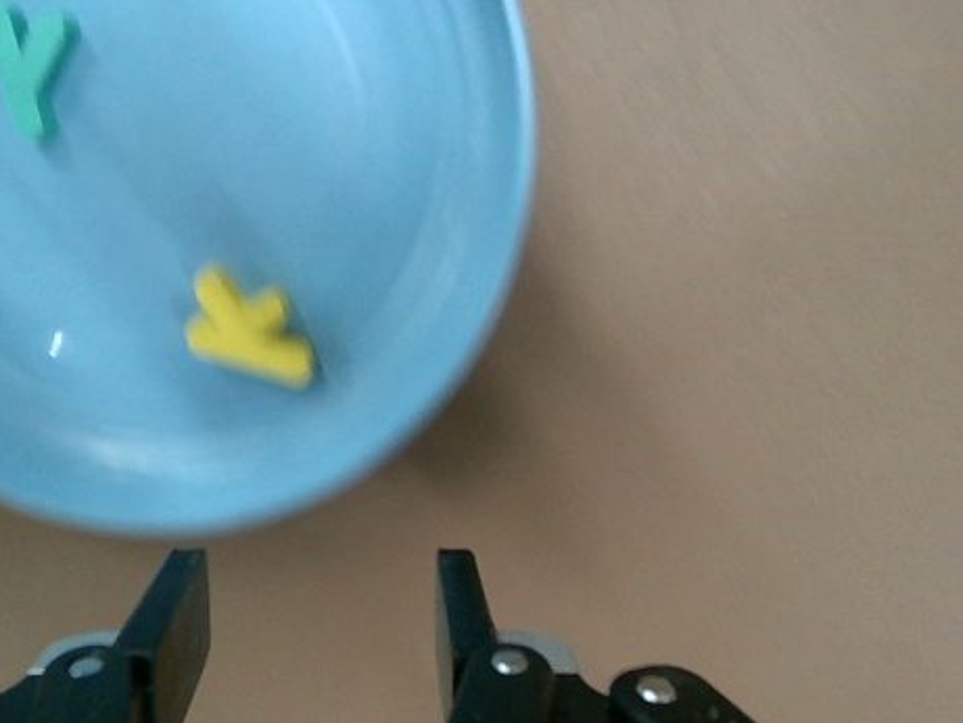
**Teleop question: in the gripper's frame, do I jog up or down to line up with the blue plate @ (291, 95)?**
up

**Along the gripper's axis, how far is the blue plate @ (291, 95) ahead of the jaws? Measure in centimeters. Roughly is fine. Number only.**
4

